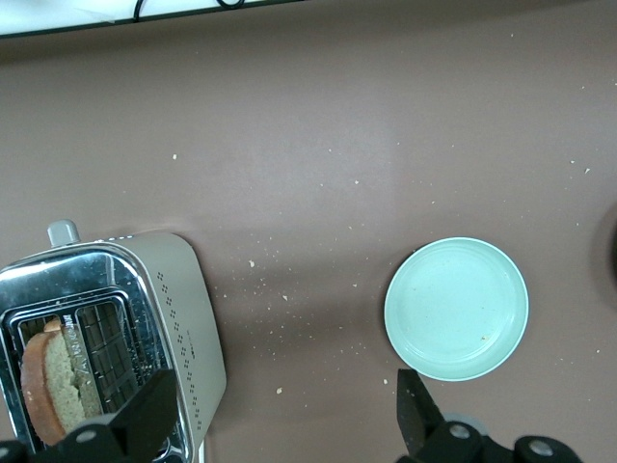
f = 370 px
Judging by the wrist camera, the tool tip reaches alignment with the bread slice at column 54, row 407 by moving down.
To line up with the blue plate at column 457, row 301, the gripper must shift right.
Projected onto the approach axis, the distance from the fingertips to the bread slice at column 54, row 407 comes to 13 cm.
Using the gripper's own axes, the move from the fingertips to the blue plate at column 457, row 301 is 21 cm to the right, 6 cm down and 35 cm forward.
